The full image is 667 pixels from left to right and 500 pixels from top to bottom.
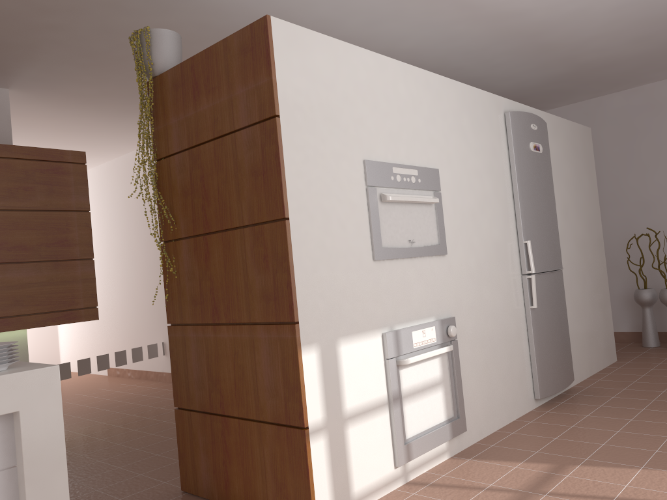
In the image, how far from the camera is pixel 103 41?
3.49 meters

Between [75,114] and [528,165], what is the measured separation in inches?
144

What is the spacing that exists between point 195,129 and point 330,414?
137 centimetres

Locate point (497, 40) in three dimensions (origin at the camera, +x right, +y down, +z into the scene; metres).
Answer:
(1.16, -1.48, 4.09)

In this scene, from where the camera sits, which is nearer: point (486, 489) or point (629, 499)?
point (629, 499)

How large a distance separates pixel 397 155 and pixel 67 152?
2491 millimetres

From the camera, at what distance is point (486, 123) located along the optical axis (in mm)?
3530

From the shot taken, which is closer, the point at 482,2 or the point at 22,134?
the point at 482,2

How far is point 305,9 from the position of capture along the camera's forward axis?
10.9 feet

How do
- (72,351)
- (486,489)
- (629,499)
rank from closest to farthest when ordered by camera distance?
(629,499) → (486,489) → (72,351)

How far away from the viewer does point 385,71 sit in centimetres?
279

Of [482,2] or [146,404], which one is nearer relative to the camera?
[482,2]

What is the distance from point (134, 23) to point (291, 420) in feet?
7.95

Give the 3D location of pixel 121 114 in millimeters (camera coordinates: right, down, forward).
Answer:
(-1826, -1164, 4975)

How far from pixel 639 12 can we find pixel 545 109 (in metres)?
2.41

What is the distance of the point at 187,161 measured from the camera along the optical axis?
2634 mm

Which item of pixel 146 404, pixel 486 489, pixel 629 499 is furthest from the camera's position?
pixel 146 404

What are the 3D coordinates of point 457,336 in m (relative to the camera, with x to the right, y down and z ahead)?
(0.65, 0.46, 3.05)

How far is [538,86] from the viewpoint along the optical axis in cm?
531

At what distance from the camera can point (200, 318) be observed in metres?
2.61

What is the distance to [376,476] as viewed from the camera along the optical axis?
2457 mm

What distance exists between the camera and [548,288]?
381 centimetres

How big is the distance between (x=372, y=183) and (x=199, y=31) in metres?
1.66
